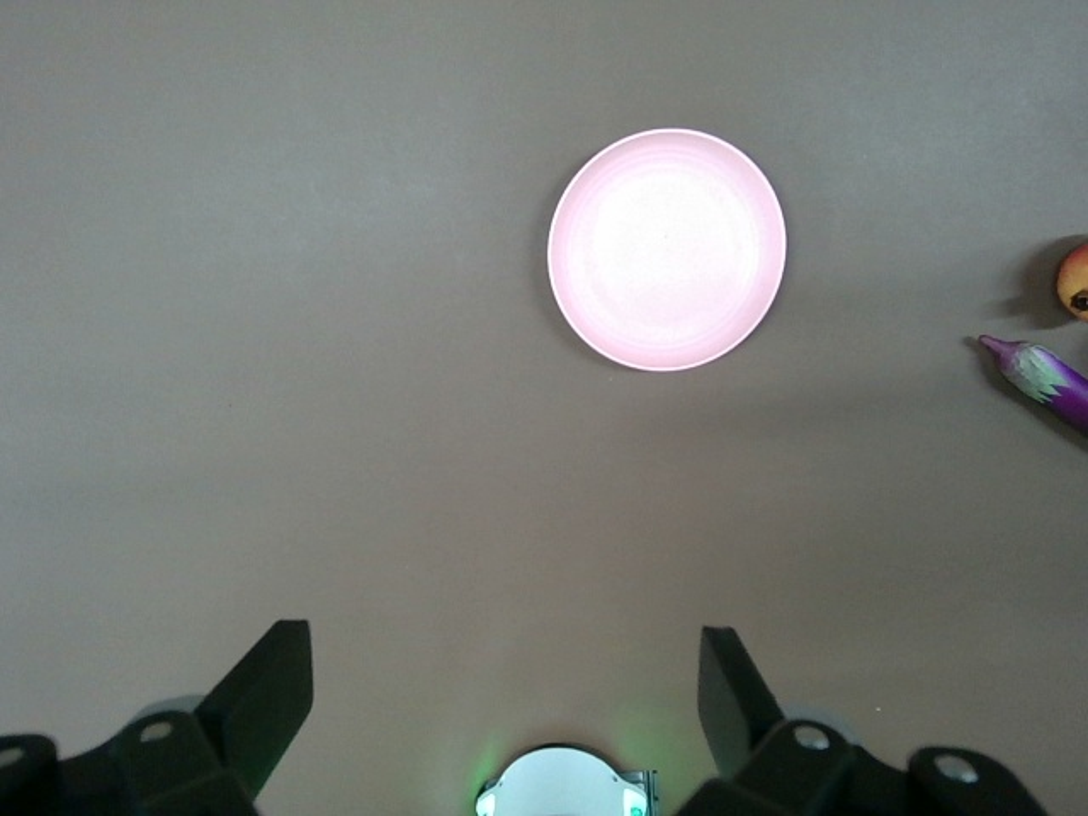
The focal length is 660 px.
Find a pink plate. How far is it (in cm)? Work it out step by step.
Location: (667, 242)
Opposite edges: (666, 130), (666, 369)
Span in pixels = 369 − 130 = 239 px
Real span ≈ 19.7 cm
Depth = focal length × real span ÷ span in pixels = 660 × 19.7 ÷ 239 = 54.4 cm
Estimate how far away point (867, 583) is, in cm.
64.9
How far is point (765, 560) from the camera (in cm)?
64.8
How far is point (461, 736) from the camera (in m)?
0.722
